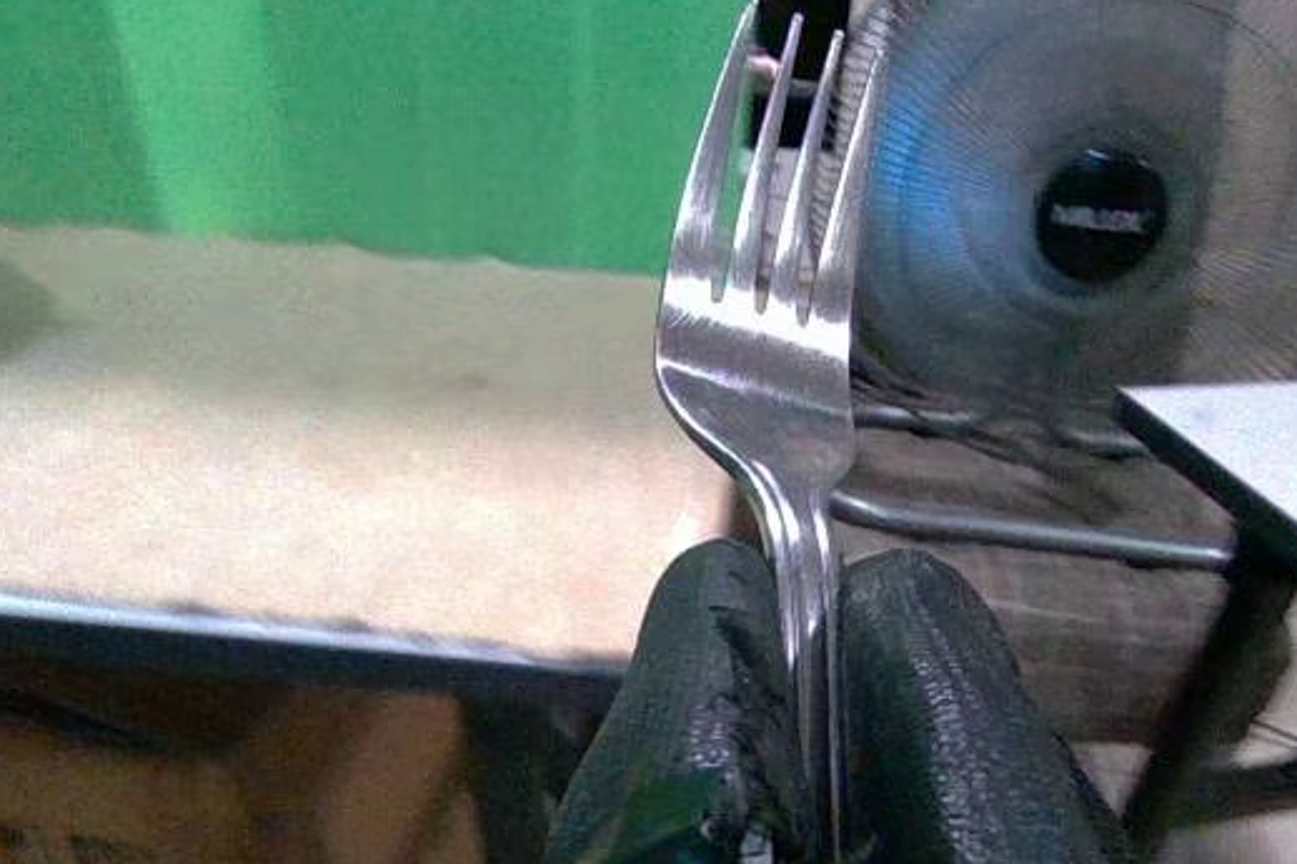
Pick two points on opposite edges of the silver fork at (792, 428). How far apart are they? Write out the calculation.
Physical size: about 2.1 cm
Endpoints: (683, 423), (853, 431)
Apparent size = sqrt((853 - 683)^2 + (431 - 423)^2) = 170 px
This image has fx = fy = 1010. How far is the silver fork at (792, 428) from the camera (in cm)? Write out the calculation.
Distance from the camera = focal length * physical size / apparent size = 1010 * 2.1 / 170 = 12.5 cm
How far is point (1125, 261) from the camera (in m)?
0.76
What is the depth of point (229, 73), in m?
0.54
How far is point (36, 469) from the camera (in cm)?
36.1
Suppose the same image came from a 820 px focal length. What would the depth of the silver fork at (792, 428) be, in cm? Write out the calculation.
Distance from the camera = focal length * physical size / apparent size = 820 * 2.1 / 170 = 10.1 cm
